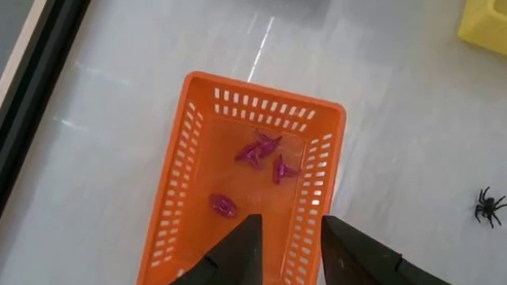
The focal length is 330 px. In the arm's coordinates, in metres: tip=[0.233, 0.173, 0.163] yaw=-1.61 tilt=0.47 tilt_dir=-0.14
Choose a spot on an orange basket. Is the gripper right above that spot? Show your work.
Orange basket: pixel (250, 189)
Spot straight below the gripper: (266, 219)
Gap right in the image ~ -0.013 m
Gap up in the image ~ 0.025 m
Image right, in the arm's axes = (cos(yaw), sin(yaw)) = (cos(-1.61), sin(-1.61)) = (-0.039, -0.999)
Image up, in the arm's axes = (-sin(yaw), cos(yaw)) = (0.999, -0.039)
Move = gap right * image right + gap up * image up = -0.013 * (-0.039, -0.999) + 0.025 * (0.999, -0.039) = (0.025, 0.012) m
New position = tip + move = (0.233, 0.173) + (0.025, 0.012) = (0.258, 0.185) m
Length of the move = sqrt(0.025**2 + 0.012**2) = 0.028 m
Lined up (within 0.02 m)? 0.028 >= 0.02, so no
